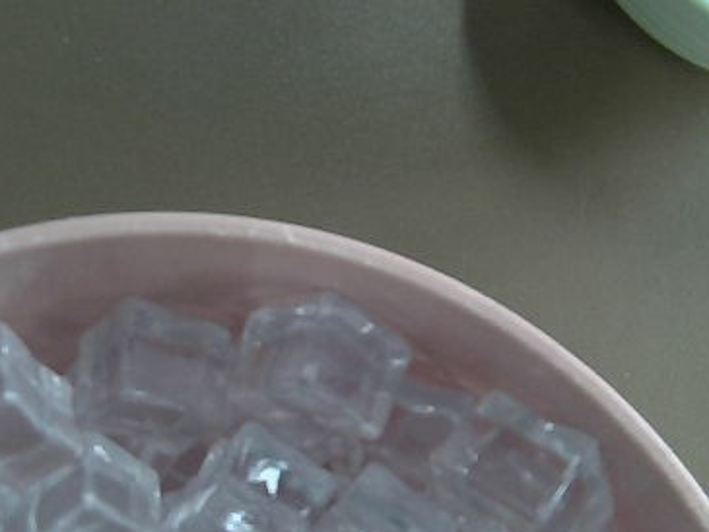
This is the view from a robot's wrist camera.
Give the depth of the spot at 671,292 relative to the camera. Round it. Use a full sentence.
In this image, the depth of the spot at 671,292 is roughly 10 in.
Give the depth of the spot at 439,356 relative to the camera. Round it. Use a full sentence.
In this image, the depth of the spot at 439,356 is roughly 7 in.
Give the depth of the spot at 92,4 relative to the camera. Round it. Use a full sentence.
In this image, the depth of the spot at 92,4 is roughly 10 in.
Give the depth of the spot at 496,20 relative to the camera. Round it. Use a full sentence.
In this image, the depth of the spot at 496,20 is roughly 10 in.
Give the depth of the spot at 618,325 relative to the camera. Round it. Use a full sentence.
In this image, the depth of the spot at 618,325 is roughly 10 in.
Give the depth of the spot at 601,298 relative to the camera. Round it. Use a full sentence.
In this image, the depth of the spot at 601,298 is roughly 10 in.
